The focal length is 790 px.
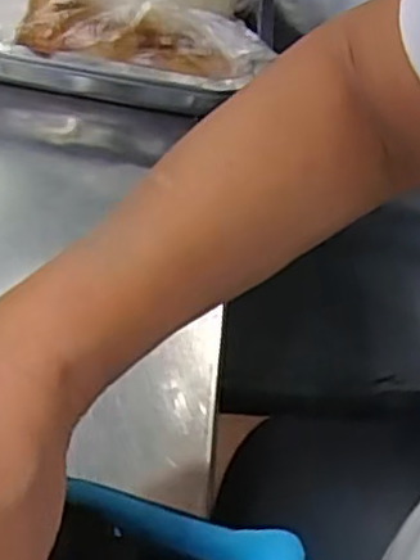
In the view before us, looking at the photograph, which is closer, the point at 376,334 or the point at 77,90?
the point at 77,90

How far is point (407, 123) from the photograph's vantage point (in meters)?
0.31

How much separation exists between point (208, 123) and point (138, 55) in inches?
10.63

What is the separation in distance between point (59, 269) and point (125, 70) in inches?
13.55

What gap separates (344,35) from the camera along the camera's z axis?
1.024 feet

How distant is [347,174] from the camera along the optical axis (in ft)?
1.01

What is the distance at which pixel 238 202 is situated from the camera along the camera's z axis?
27.8 centimetres

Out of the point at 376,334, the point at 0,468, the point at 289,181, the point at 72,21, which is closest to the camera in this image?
the point at 0,468

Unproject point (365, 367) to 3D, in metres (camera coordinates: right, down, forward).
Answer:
(0.222, 0.124, 1.175)

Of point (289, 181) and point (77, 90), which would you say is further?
point (77, 90)

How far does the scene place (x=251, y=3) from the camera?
0.65 m

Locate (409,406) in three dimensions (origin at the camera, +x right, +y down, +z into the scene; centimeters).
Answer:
(28.5, 17.9, 118.7)

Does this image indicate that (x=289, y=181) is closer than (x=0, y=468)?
No

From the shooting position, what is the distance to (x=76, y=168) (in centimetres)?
60.1

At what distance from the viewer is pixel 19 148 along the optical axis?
58.6cm

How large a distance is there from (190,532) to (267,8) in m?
0.46

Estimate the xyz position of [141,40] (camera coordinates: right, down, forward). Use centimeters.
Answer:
(-4.9, -17.2, 55.4)

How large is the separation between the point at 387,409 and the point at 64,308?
1012 millimetres

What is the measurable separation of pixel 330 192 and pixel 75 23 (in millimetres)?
319

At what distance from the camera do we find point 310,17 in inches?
36.41

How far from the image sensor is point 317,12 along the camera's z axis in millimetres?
925

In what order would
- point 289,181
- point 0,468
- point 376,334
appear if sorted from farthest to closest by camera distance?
point 376,334 > point 289,181 > point 0,468

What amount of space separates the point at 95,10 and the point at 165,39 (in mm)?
54
